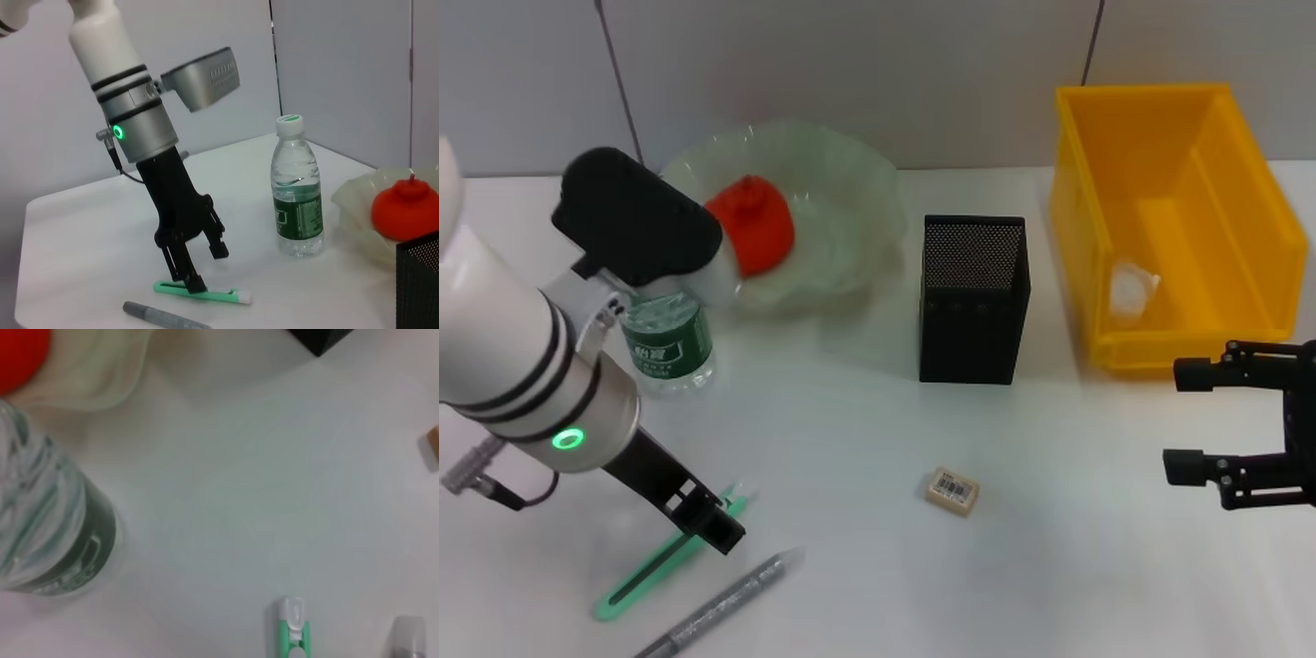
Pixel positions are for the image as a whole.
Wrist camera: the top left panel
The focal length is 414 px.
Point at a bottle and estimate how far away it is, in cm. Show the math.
Pixel: (297, 198)
Endpoints: (288, 114), (302, 256)
Size in the image = sqrt((302 - 288)^2 + (256 - 114)^2) = 143 px
Actual size: about 17.8 cm
Distance from the camera = focal length * actual size / size in the image = 414 * 17.8 / 143 = 51.5 cm
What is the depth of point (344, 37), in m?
0.72
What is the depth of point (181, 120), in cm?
93.1
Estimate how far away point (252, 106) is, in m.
0.98
